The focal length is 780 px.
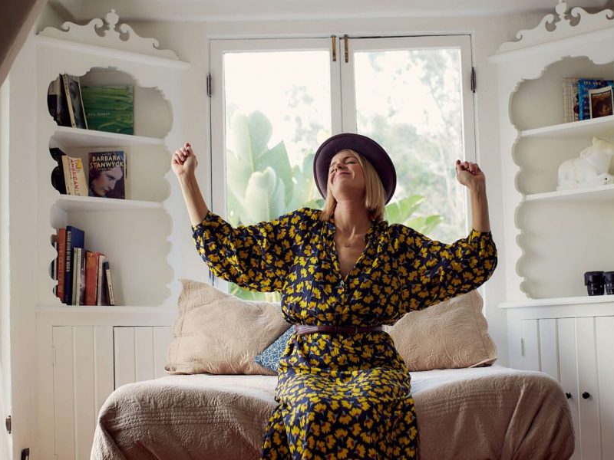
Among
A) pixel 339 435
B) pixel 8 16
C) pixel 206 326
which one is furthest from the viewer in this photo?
pixel 206 326

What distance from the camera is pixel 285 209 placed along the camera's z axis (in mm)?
4010

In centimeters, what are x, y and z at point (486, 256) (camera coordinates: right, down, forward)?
(60, 9, 257)

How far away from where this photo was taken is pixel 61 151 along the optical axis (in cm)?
387

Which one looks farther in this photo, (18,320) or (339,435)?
(18,320)

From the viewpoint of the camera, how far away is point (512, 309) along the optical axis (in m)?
3.82

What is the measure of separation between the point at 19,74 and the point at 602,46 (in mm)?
2748

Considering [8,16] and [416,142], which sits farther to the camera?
[416,142]

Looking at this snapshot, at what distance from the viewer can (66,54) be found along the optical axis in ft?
12.4

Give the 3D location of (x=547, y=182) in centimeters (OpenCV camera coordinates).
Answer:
(126, -25, 403)

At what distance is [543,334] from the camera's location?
3.68 metres

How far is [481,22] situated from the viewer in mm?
3998

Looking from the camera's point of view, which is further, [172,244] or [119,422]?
[172,244]

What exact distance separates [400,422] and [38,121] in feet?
7.73

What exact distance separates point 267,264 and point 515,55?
197 centimetres

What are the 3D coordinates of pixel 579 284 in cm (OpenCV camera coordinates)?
(140, 28, 396)

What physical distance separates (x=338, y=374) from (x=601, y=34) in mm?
2318

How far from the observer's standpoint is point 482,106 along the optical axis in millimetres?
3957

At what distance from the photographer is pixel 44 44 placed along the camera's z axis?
3.72 metres

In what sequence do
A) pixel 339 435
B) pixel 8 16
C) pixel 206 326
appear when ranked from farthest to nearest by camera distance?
pixel 206 326
pixel 339 435
pixel 8 16

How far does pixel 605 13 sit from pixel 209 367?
8.20 feet

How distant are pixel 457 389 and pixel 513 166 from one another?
1.79m

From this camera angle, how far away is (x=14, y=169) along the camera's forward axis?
3538mm
